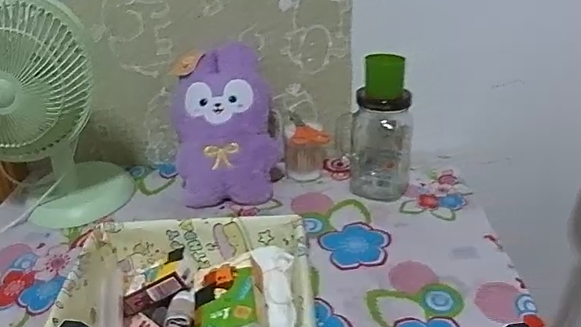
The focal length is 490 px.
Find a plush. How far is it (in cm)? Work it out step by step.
Pixel: (226, 157)
Opposite edges: (174, 129), (267, 121)
Apparent size = √((267 - 174)² + (129 - 121)²) = 93 px
Actual size ≈ 12.7 cm
Depth = focal length · actual size / apparent size = 490 · 12.7 / 93 = 66.9 cm
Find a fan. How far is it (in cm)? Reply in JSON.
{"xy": [12, 68], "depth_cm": 46.3}
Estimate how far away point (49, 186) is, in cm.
66.2
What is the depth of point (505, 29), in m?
0.668
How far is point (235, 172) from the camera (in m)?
0.628
